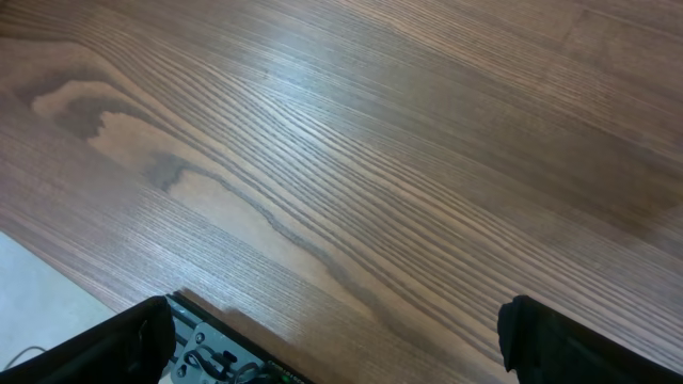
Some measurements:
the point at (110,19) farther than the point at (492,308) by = 9.4 centimeters.
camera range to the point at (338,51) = 37.4 centimeters.
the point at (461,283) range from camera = 33.2 centimeters.
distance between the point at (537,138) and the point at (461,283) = 15.9 centimeters.
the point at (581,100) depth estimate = 33.3 centimeters.
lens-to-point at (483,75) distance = 34.9 centimeters.
